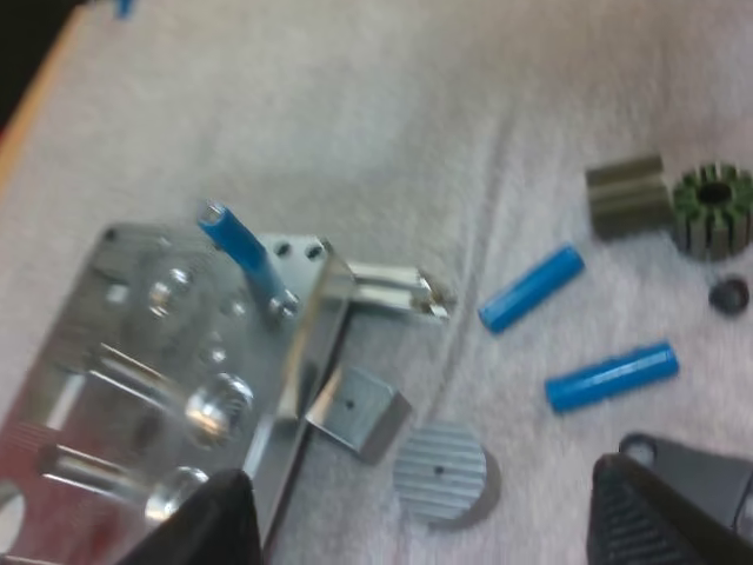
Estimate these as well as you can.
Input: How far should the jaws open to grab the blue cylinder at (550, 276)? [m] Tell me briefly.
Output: My estimate is 0.017 m.
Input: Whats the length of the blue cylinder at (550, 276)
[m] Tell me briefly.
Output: 0.066 m or so.
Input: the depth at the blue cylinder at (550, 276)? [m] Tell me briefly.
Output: Roughly 0.404 m.
